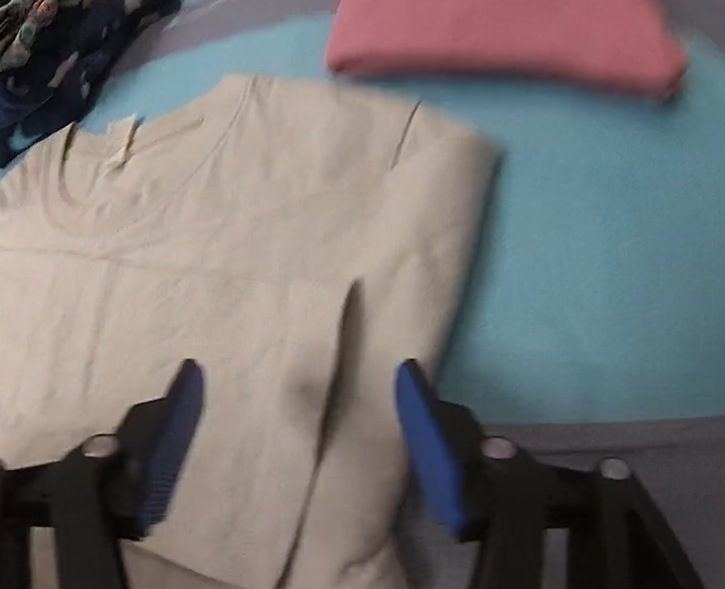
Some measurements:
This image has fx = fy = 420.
> Is there a folded pink garment in this image?
Yep
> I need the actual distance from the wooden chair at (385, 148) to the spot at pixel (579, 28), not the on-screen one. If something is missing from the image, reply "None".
None
